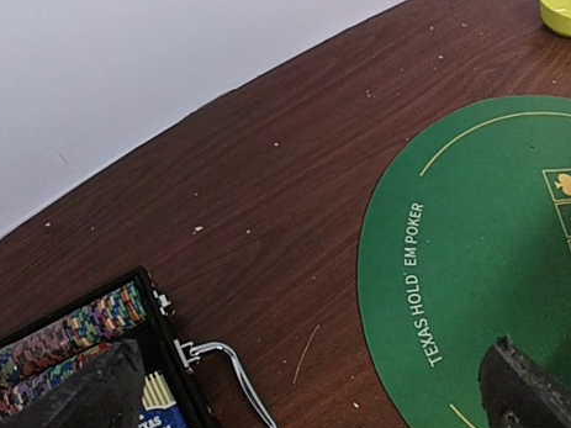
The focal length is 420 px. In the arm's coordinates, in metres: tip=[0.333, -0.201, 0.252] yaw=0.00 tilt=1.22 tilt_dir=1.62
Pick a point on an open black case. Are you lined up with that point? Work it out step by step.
Open black case: at (167, 344)
Spot straight below the gripper: below the picture
Offset right in the picture ≈ -0.146 m
Offset up in the picture ≈ 0.075 m
Picture right, in the arm's axes = (cos(yaw), sin(yaw)) = (cos(0.00), sin(0.00)) = (1.000, 0.000)
Picture up, in the arm's axes = (-sin(yaw), cos(yaw)) = (0.000, 1.000)
Move = offset right * picture right + offset up * picture up = -0.146 * (1.000, 0.000) + 0.075 * (0.000, 1.000) = (-0.146, 0.075) m
Goal = tip + move = (0.333, -0.201) + (-0.146, 0.075) = (0.187, -0.126) m
Length of the move = sqrt((-0.146)^2 + 0.075^2) = 0.164 m
Lined up (within 0.02 m)? 0.164 >= 0.02, so no
